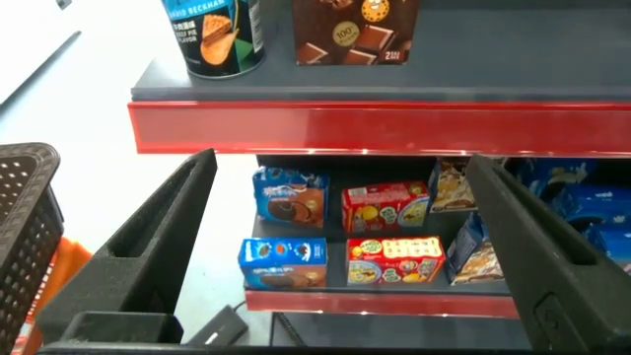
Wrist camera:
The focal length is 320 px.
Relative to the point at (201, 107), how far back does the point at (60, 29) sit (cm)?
approximately 177.0 centimetres

